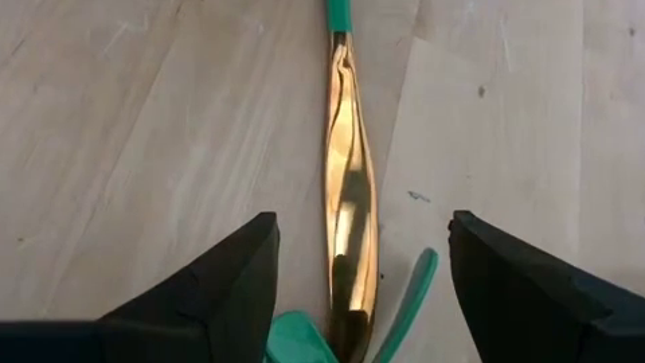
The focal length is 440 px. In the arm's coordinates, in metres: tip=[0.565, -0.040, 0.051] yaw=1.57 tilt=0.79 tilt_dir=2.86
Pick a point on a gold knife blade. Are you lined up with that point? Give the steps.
Gold knife blade: pixel (343, 202)
Going straight down, the gripper lands at: (307, 262)
Gap right in the image: about 0.012 m
Gap up in the image: about 0.021 m
Image right, in the arm's axes = (cos(yaw), sin(yaw)) = (cos(1.57), sin(1.57)) = (0.001, 1.000)
Image up, in the arm's axes = (-sin(yaw), cos(yaw)) = (-1.000, 0.001)
Move = gap right * image right + gap up * image up = 0.012 * (0.001, 1.000) + 0.021 * (-1.000, 0.001) = (-0.021, 0.012) m
New position = tip + move = (0.565, -0.040) + (-0.021, 0.012) = (0.544, -0.028) m
Distance to move = sqrt((-0.021)^2 + 0.012^2) = 0.024 m
Lined up (within 0.02 m)? 0.024 >= 0.02, so no
